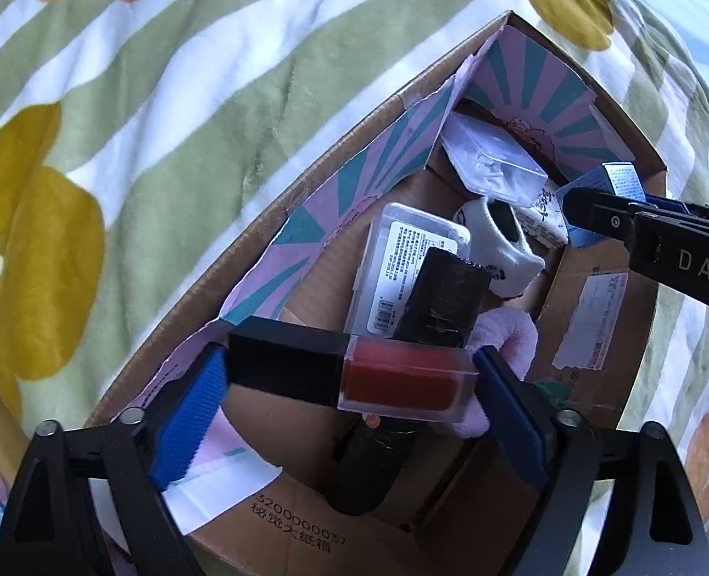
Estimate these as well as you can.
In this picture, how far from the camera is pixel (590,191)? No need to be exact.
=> around 5 in
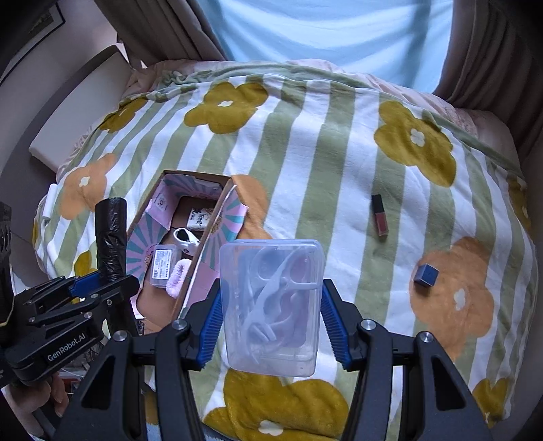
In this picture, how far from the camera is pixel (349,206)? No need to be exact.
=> around 16 in
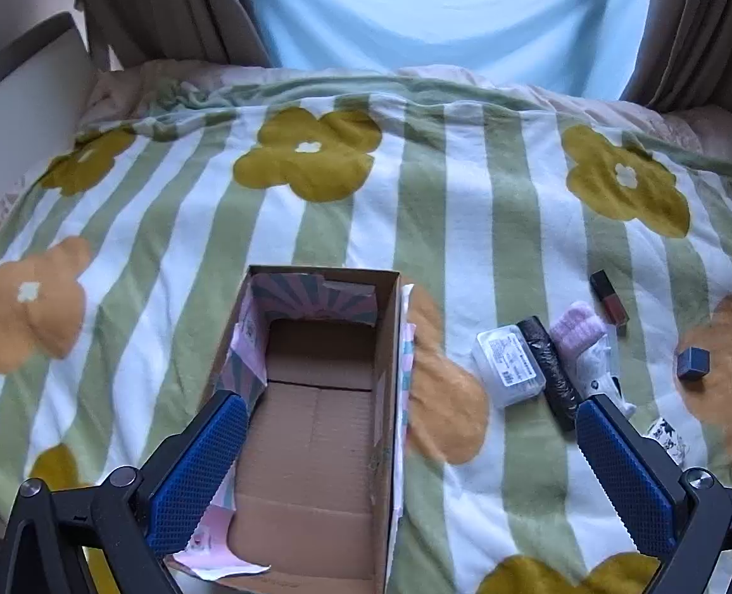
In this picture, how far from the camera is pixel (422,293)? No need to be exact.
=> around 20 in
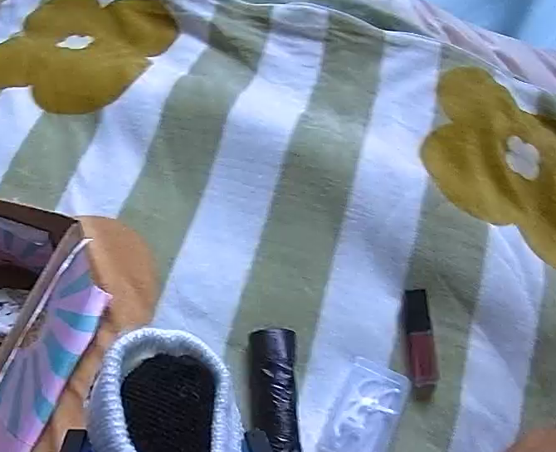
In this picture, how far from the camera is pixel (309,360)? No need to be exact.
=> around 17 in
